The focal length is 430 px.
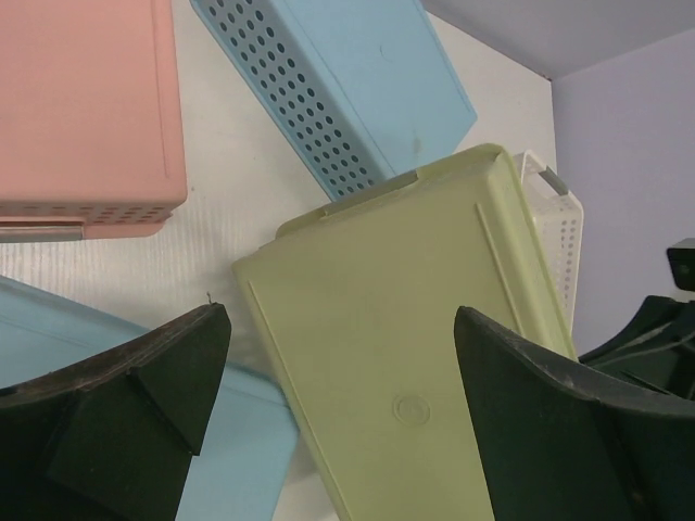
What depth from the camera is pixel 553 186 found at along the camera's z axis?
26.53 inches

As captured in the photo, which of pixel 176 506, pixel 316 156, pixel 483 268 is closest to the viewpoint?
pixel 176 506

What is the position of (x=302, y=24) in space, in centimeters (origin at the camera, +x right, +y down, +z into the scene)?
(-4.2, -21.0, 36.1)

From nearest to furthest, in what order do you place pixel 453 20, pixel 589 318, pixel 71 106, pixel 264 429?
1. pixel 71 106
2. pixel 264 429
3. pixel 453 20
4. pixel 589 318

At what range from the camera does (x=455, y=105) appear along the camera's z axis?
0.49 meters

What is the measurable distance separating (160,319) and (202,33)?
26.3 cm

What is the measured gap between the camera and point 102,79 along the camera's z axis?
0.878 ft

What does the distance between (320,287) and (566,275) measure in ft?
1.92

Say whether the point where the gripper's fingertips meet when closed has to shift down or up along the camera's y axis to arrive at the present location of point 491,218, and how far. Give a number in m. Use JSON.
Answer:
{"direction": "up", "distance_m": 0.042}

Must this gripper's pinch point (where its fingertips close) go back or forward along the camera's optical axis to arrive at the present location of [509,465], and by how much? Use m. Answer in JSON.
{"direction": "back", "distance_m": 0.049}

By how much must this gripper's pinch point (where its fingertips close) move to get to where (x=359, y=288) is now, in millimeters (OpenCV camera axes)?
(10, -4, 109)

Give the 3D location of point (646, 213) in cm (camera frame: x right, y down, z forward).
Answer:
(55.1, -10.4, 78.1)

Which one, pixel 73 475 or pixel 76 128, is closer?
pixel 73 475

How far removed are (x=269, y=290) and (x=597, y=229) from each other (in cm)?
78.5

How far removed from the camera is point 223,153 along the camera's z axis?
392 millimetres

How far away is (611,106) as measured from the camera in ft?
2.70

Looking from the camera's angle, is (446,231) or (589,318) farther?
(589,318)

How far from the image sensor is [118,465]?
0.254 feet

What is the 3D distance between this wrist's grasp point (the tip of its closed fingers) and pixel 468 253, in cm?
10.5

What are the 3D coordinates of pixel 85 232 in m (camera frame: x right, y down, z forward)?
(-0.201, -0.027, 0.319)

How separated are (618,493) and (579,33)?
2.872ft

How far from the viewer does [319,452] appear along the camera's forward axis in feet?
1.00

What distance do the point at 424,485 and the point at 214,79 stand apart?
1.246 ft

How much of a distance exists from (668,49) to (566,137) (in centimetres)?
21.4

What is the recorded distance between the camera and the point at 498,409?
0.11 m

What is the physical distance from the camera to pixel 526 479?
91 millimetres
